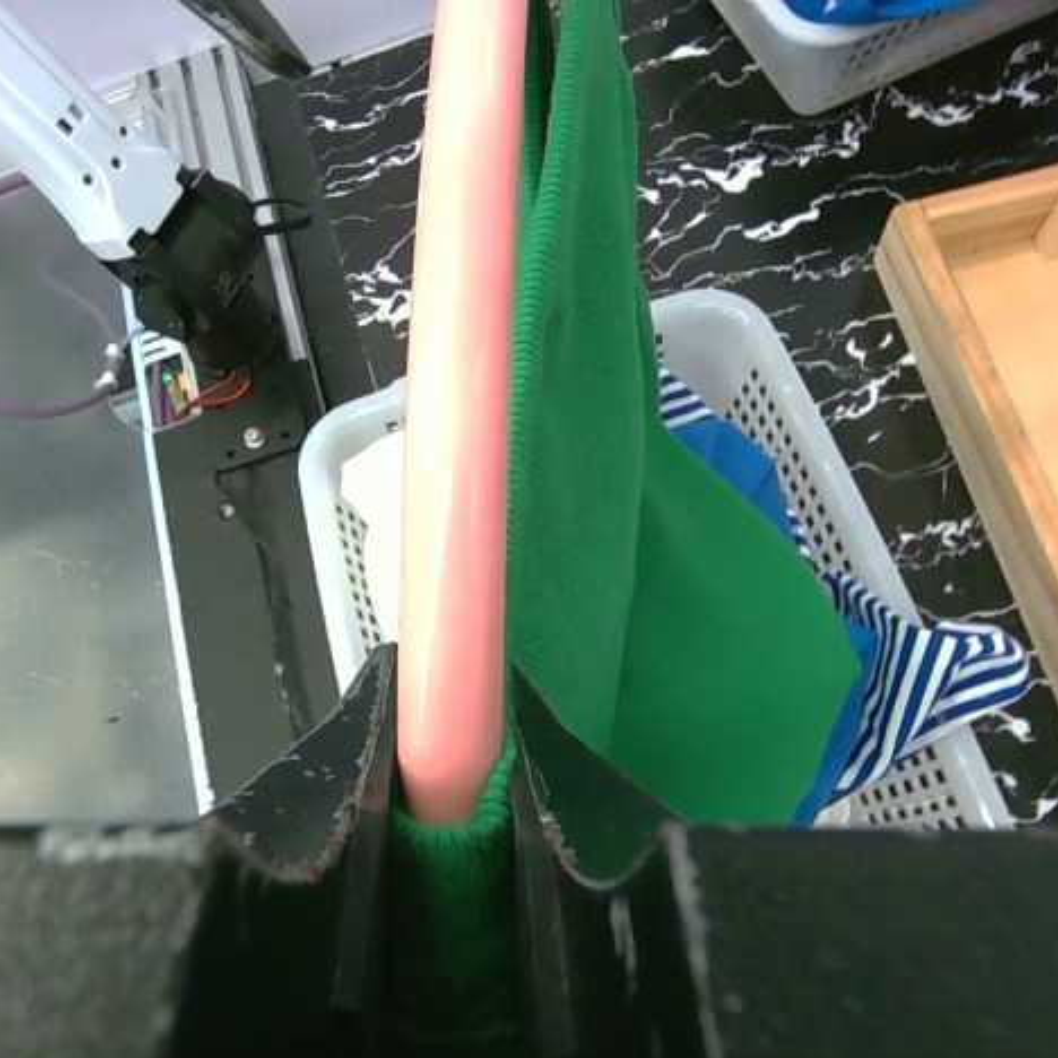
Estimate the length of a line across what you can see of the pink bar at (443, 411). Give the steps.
Physical size ≈ 1.1 cm
Opposite edges: (406, 410), (508, 413)
Size in the image = √((508 − 406)² + (413 − 410)²) = 102 px
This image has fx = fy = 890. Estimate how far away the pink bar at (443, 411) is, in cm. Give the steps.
Distance from the camera = focal length × physical size / size in the image = 890 × 1.1 / 102 = 9.6 cm
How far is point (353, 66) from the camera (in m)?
0.73
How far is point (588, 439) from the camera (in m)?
0.17
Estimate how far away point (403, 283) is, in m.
0.64
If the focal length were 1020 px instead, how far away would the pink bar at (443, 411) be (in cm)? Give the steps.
Distance from the camera = focal length × physical size / size in the image = 1020 × 1.1 / 102 = 11.0 cm
